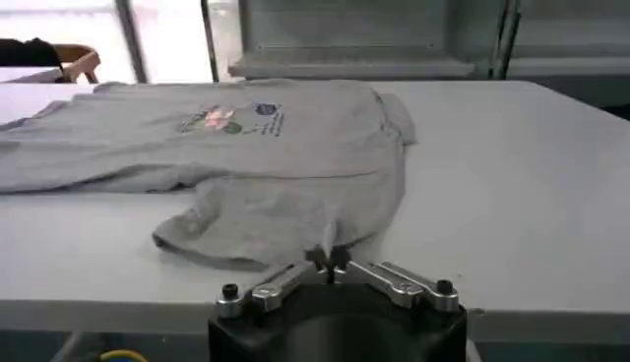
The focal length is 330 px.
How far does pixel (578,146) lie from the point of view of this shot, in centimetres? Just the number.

38.7

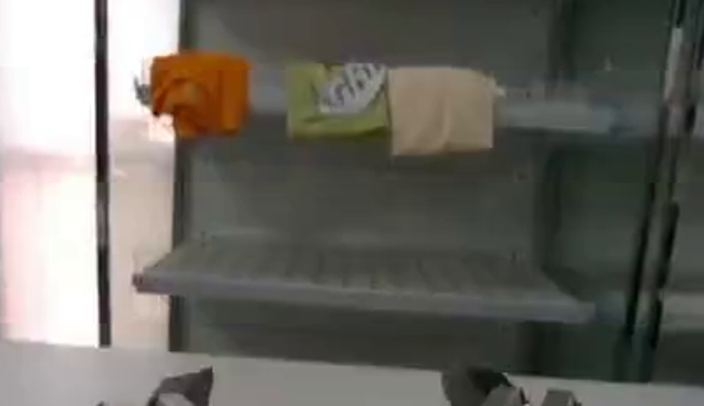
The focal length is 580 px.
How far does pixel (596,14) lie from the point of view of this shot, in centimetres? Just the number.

134.9

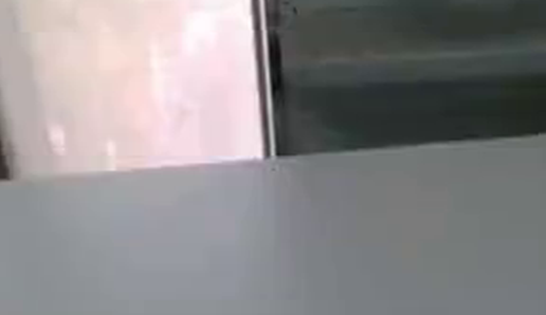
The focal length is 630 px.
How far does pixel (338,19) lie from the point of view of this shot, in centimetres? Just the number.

127.3

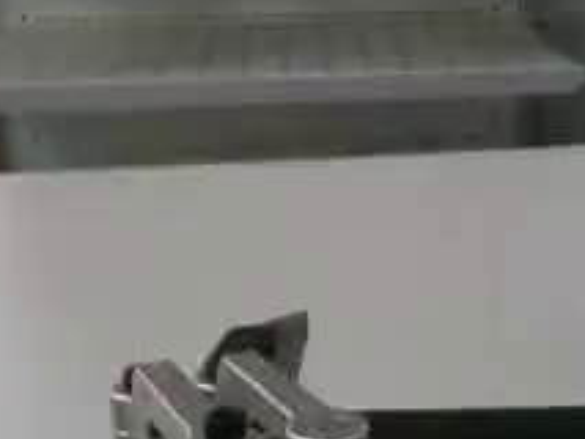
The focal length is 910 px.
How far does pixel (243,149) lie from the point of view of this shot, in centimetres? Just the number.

164.8

